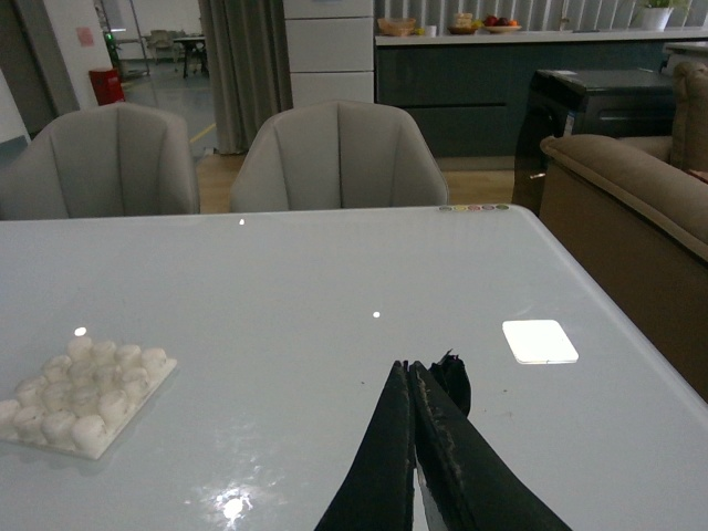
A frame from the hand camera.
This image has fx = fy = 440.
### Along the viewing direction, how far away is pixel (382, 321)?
That's 57.3cm.

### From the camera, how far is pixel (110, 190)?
The depth is 105.0cm.

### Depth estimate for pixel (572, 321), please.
The depth is 56.6cm.

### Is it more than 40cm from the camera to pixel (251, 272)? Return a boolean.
true

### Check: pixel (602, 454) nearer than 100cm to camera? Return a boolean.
true

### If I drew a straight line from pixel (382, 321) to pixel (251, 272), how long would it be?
23.4cm

